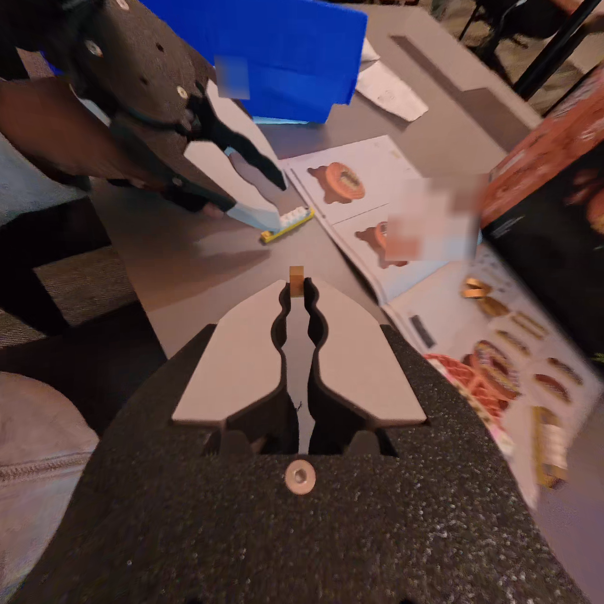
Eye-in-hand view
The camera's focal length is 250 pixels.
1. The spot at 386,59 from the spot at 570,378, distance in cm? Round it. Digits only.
54
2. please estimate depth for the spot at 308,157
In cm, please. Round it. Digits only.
30
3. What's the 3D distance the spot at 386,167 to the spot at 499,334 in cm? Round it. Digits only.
24
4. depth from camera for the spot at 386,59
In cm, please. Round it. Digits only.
44
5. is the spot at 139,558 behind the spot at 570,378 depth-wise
No.
